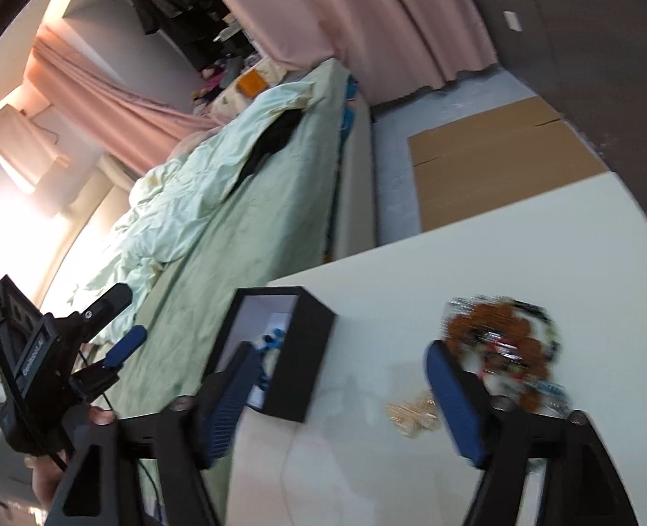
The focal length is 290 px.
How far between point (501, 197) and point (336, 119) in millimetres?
577

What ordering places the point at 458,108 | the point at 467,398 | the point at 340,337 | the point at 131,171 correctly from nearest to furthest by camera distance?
the point at 467,398 < the point at 340,337 < the point at 458,108 < the point at 131,171

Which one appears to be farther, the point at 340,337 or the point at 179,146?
the point at 179,146

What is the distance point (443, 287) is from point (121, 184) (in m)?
2.576

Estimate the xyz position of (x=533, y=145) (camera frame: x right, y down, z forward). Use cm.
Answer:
(71.6, -41.8, 73.8)

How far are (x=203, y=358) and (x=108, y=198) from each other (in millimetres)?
2258

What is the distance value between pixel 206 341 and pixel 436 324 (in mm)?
340

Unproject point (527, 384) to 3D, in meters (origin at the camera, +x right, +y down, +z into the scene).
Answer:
(0.121, 0.072, 0.128)

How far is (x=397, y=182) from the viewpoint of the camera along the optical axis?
3.469 feet

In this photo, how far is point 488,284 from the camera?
0.675 feet

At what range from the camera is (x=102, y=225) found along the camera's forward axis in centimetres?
175.4

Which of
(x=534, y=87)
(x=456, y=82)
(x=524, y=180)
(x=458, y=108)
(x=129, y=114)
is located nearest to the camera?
(x=524, y=180)

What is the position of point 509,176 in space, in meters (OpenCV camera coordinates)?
(0.583, -0.280, 0.745)

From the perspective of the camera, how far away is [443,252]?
0.250 m

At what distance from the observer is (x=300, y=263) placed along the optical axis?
47.7cm

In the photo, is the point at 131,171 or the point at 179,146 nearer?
the point at 179,146

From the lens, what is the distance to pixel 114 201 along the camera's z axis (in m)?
1.873

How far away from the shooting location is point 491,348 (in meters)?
0.168

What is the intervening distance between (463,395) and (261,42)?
152.2 cm

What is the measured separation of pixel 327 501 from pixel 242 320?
210 millimetres

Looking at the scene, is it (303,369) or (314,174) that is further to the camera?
(314,174)

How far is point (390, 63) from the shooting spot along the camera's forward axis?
1189 millimetres

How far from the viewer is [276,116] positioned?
702 millimetres
